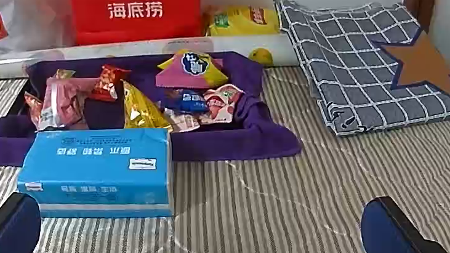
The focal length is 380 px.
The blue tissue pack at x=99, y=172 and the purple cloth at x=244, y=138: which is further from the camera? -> The purple cloth.
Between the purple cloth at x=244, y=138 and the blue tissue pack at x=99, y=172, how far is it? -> About 17.0 cm.
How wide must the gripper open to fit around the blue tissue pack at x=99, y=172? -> About 9.2 cm.
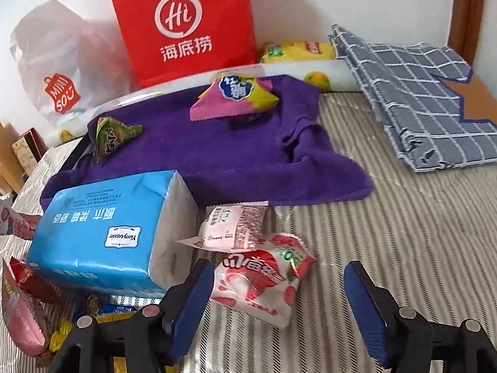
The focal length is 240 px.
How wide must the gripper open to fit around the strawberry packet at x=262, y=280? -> About 5.1 cm.
